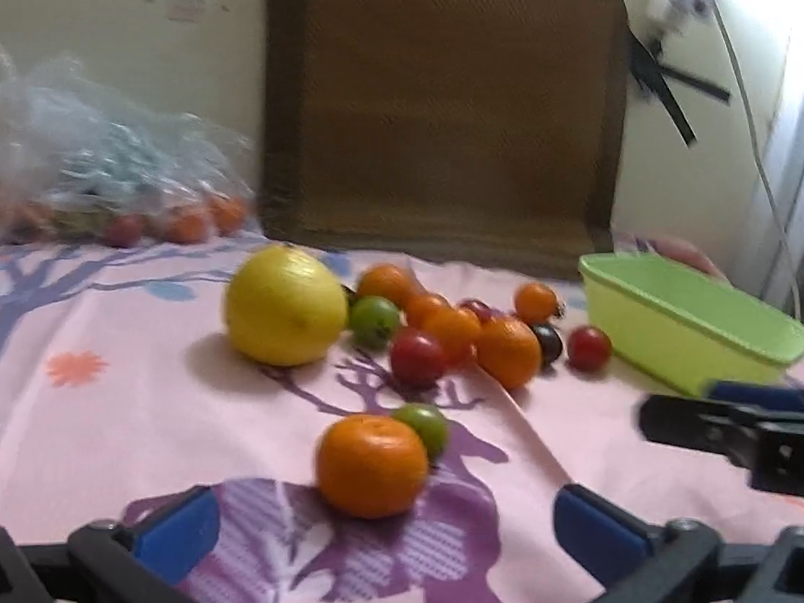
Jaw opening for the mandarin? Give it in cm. 4 centimeters
